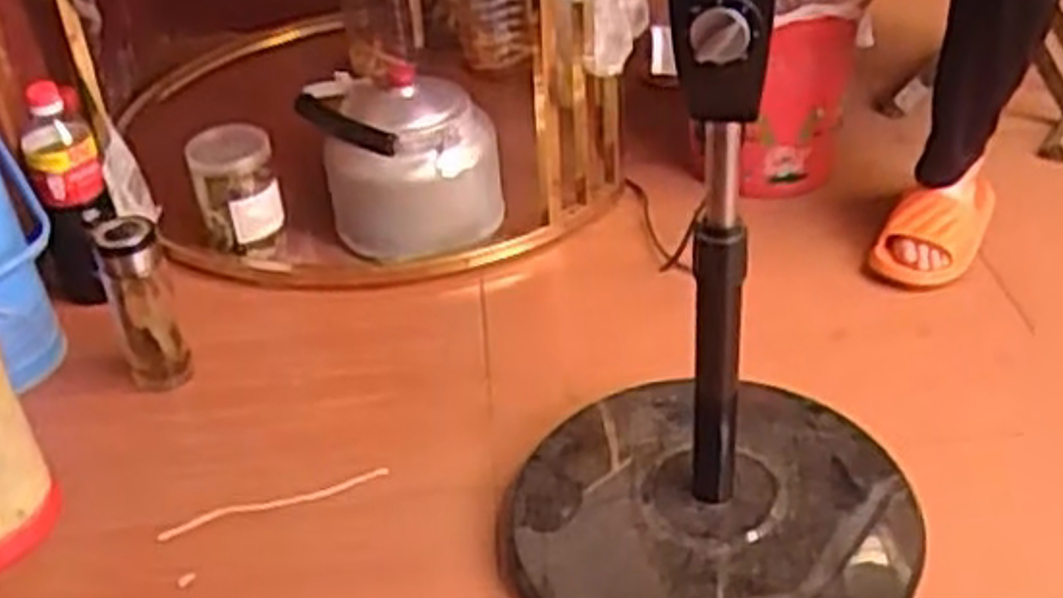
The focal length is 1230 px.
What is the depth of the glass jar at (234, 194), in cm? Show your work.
Edge pixels: (223, 123), (254, 263)
Actual size: about 17.0 cm
Size in pixels = sqrt((254 - 223)^2 + (263 - 123)^2) = 143 px
Distance = focal length * actual size / size in pixels = 1230 * 17.0 / 143 = 146.2 cm
